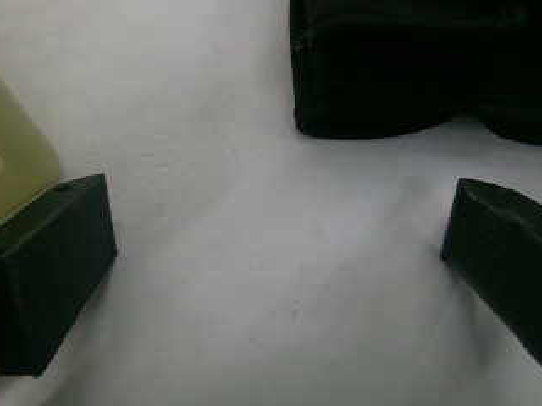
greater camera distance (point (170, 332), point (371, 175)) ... point (371, 175)
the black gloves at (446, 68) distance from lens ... 10.3cm
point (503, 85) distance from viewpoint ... 10.3cm
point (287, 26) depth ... 13.4cm
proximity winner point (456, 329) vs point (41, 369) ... point (41, 369)
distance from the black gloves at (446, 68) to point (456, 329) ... 6.9cm
